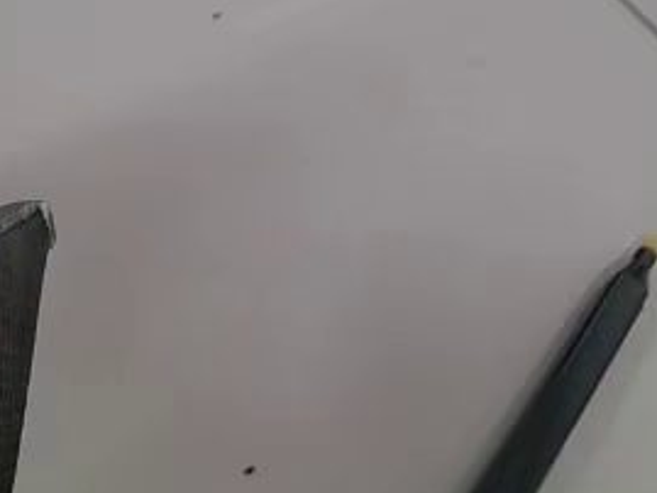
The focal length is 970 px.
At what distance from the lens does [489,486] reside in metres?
0.175

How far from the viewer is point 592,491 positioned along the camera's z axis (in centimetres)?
18.6

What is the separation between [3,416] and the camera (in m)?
0.084

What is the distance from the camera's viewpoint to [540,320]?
0.662 feet

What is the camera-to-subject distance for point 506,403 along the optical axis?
0.621ft

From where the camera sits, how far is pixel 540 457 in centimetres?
18.0

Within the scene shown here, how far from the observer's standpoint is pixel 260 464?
16.3cm

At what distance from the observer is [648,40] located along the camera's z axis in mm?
265
